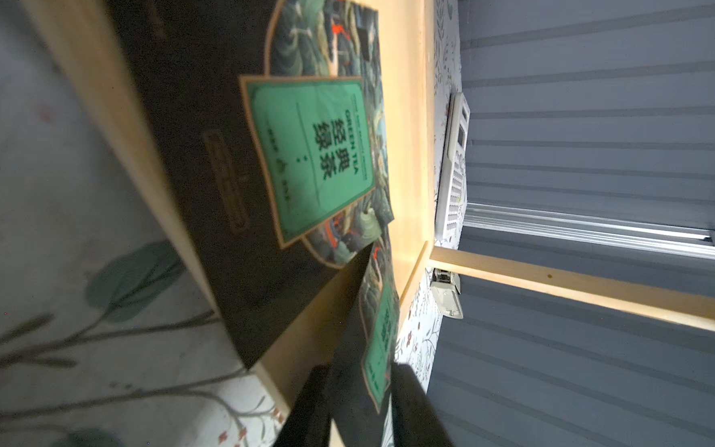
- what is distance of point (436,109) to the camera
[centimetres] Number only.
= 28.5
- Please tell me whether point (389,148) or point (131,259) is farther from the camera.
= point (389,148)
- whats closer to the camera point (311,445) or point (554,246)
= point (311,445)
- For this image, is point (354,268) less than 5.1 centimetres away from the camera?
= no
